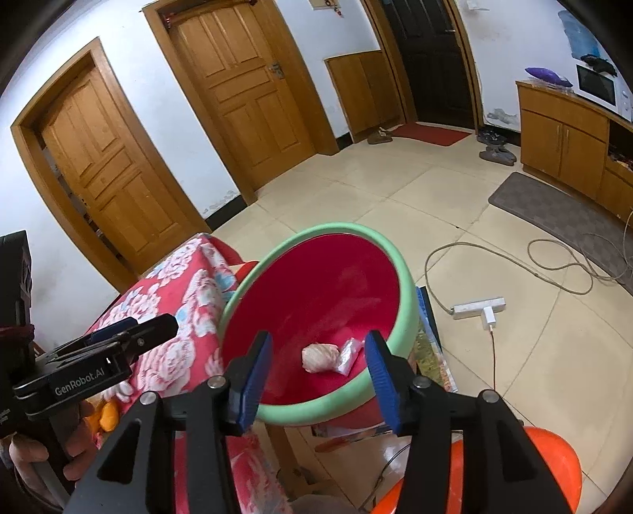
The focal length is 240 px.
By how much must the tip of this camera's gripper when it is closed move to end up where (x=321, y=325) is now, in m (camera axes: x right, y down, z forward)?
(0.007, 0.056, 0.315)

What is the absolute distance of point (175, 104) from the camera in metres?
1.152

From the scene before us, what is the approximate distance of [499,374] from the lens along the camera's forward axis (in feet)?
1.655

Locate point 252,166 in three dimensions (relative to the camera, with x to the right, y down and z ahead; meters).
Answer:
(-0.566, -0.953, 1.924)

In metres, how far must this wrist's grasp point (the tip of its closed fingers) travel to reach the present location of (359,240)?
0.185

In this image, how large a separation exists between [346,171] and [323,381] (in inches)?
63.26

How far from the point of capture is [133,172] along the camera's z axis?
1.389 m

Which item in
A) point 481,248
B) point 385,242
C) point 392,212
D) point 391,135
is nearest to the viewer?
point 385,242

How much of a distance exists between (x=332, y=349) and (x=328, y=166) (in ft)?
5.765

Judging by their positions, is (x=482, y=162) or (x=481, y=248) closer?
(x=481, y=248)

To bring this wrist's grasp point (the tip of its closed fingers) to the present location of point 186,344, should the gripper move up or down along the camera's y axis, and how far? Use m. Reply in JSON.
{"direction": "down", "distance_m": 0.044}

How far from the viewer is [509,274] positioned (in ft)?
2.248

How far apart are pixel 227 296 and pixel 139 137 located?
1653 mm

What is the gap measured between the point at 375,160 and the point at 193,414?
6.225ft

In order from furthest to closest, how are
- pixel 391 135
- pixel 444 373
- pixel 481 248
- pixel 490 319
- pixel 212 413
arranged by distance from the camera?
1. pixel 391 135
2. pixel 481 248
3. pixel 490 319
4. pixel 444 373
5. pixel 212 413

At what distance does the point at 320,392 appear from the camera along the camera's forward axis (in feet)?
1.249

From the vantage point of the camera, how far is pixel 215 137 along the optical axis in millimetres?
1454

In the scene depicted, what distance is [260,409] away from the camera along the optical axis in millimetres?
176

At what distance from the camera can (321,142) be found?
6.644ft

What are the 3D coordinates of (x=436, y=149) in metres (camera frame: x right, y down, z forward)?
(0.905, -0.952, 1.505)

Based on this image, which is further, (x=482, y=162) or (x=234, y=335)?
(x=482, y=162)

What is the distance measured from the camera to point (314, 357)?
0.410 metres

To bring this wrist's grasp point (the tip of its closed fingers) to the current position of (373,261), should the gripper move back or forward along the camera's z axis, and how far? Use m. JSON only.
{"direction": "forward", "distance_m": 0.166}

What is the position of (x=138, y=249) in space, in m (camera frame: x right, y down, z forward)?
(-1.615, -0.230, 1.756)

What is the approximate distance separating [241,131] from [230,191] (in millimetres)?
557

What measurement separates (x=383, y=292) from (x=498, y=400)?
0.275 m

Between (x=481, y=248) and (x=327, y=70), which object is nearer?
(x=481, y=248)
